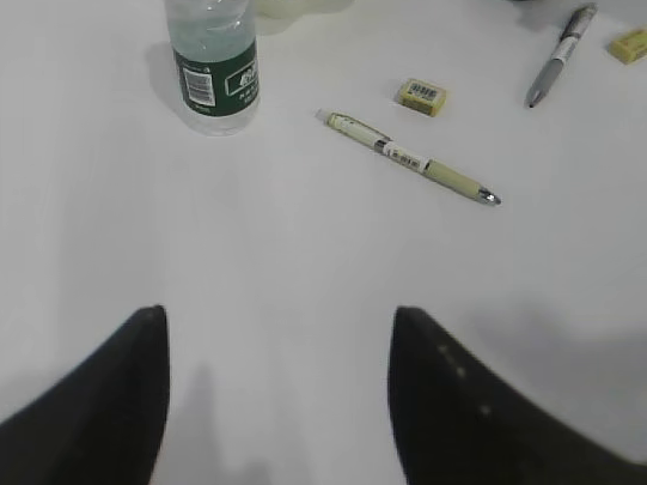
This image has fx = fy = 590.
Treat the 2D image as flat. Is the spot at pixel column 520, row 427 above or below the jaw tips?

below

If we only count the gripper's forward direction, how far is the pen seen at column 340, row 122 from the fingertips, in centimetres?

33.9 centimetres

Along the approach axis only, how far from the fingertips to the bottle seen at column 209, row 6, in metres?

0.284 metres

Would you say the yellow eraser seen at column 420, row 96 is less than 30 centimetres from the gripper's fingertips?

no

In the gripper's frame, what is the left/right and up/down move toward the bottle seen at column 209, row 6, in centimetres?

left 3.9 centimetres / up 5.1 centimetres

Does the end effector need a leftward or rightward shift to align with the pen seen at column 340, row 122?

right

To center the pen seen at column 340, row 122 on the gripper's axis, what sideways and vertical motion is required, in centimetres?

right 5.3 centimetres / down 3.6 centimetres

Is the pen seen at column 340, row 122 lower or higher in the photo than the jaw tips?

higher

